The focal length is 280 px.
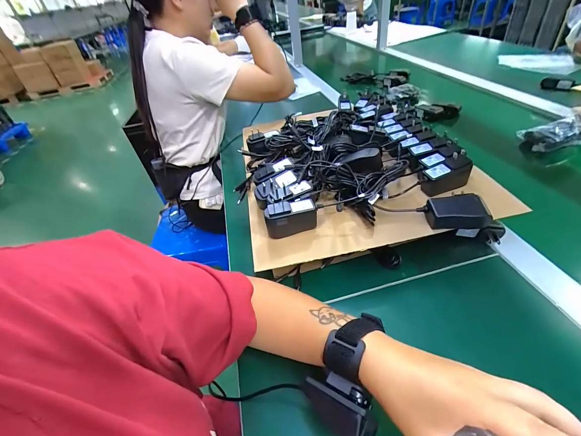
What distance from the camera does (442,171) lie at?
41.7 cm

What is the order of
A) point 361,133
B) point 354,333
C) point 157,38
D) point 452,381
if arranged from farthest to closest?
point 157,38
point 361,133
point 354,333
point 452,381

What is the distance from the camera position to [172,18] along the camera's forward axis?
2.424 feet

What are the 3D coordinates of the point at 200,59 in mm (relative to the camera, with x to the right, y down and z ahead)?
(-213, -373, 667)

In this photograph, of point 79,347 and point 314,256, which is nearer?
point 79,347

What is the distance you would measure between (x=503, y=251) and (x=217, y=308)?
410 mm

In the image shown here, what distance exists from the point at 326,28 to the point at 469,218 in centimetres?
224.1

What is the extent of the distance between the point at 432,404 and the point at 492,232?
326 mm

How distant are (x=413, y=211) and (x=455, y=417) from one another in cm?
26.9

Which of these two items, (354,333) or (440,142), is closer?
(354,333)

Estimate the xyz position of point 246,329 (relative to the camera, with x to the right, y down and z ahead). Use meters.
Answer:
(-0.047, 0.117, 0.297)

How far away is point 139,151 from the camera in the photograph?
1389mm

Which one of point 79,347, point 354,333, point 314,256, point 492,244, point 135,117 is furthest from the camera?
point 135,117

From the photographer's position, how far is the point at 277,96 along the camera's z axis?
71.9 centimetres

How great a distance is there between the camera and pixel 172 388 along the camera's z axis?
0.219 metres

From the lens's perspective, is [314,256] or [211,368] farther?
[314,256]

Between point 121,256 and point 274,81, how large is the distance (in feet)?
2.061

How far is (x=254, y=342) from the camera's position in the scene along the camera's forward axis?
1.089 feet

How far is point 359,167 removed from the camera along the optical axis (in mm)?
456

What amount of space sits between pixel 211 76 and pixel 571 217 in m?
0.811

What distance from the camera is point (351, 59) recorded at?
80.43 inches

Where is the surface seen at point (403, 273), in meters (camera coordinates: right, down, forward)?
(0.165, 0.082, 0.414)

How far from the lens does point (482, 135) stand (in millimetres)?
776
